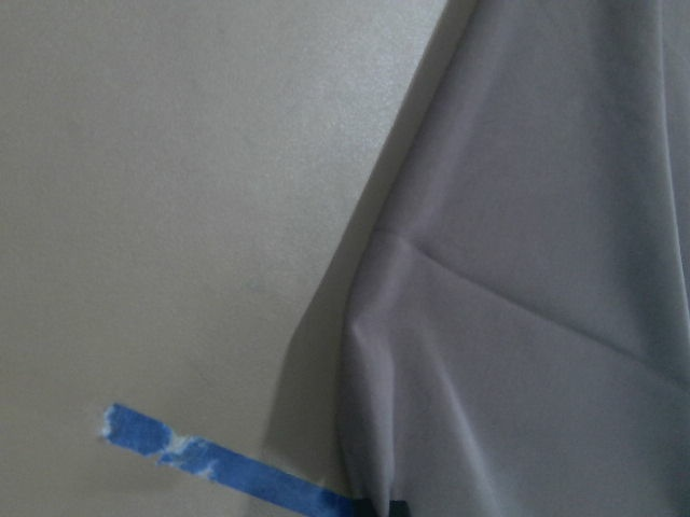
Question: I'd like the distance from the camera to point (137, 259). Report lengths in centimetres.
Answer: Point (137, 259) is at a depth of 14.1 centimetres.

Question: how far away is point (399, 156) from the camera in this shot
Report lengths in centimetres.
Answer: Measured from the camera, point (399, 156) is 18.3 centimetres away.

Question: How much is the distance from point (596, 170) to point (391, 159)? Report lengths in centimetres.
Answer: The vector from point (596, 170) to point (391, 159) has a length of 11.5 centimetres.

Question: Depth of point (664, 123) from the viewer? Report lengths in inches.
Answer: Point (664, 123) lies at roughly 10.1 inches from the camera.

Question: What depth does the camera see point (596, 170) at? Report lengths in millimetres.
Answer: The z-distance from the camera to point (596, 170) is 235 millimetres.

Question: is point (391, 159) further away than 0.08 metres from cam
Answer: Yes.

